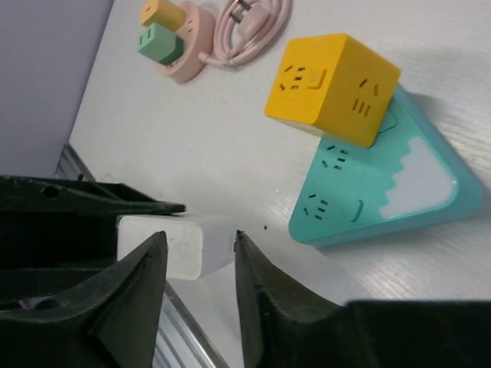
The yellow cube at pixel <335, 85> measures 8.0 centimeters across.
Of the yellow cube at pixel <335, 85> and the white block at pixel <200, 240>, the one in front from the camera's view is the white block.
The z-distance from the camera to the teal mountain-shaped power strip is 22.3 centimeters.
